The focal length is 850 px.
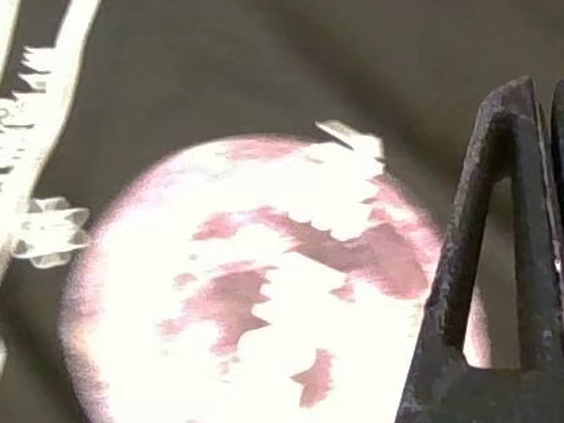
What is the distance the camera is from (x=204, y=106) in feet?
0.937

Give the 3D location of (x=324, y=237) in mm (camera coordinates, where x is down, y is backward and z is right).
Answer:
(8, -280, 15)

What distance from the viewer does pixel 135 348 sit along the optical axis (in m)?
0.312

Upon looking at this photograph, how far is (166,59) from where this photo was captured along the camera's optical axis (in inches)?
11.29

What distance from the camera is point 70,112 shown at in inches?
11.92

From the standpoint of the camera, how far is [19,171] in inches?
12.34

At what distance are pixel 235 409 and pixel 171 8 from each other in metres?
0.135

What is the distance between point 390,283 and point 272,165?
54 mm

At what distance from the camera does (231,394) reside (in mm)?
303

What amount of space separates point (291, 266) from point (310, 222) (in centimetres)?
1.6

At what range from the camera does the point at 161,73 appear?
0.288 m

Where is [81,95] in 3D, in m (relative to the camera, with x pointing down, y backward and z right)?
(-0.039, -0.300, -0.065)

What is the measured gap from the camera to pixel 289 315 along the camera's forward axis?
0.290 meters

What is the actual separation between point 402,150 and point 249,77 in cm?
5.5

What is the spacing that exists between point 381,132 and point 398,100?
1.1 centimetres

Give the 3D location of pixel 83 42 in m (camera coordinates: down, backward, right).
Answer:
(-0.056, -0.295, -0.064)

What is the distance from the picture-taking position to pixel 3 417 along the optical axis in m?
0.335
